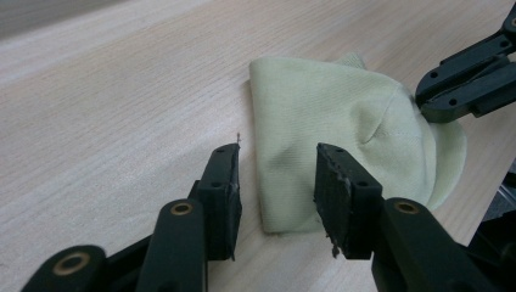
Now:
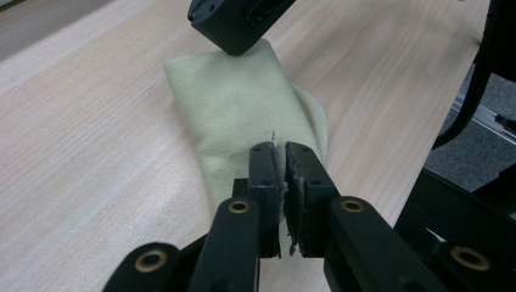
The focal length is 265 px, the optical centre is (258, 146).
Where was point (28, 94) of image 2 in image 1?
[157, 38]
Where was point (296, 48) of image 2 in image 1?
[396, 56]
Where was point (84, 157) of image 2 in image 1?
[208, 113]
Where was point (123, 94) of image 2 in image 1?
[244, 60]
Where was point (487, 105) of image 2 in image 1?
hidden
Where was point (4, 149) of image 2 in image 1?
[135, 87]
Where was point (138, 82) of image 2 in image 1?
[258, 52]
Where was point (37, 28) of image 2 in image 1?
out of view
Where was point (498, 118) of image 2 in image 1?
hidden
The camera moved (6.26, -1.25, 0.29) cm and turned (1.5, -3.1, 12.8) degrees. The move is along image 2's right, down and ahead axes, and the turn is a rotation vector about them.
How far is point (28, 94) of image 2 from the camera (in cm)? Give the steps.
In image 1: (157, 38)
Lens distortion: small
With the camera's turn undone = (157, 38) rotated by (-1.5, 3.1, -12.8) degrees = (154, 71)
Disparity in x = 154 − 28 = 126 px
Pixels from centre = 154 − 258 = -104 px
Depth = (focal length × move right − pixels from centre × move ahead) ÷ disparity = (265 × 6.26 − (-104) × 0.29) ÷ 126 = (1658.9 − (-30.16)) ÷ 126 = 1689.06 ÷ 126 = 13.4 cm
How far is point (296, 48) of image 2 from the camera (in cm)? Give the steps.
In image 1: (396, 56)
Lens distortion: small
With the camera's turn undone = (396, 56) rotated by (-1.5, 3.1, -12.8) degrees = (390, 31)
Disparity in x = 390 − 296 = 94 px
Pixels from centre = 390 − 258 = 132 px
Depth = (focal length × move right − pixels from centre × move ahead) ÷ disparity = (265 × 6.26 − 132 × 0.29) ÷ 94 = (1658.9 − 38.28) ÷ 94 = 1620.62 ÷ 94 = 17.2 cm
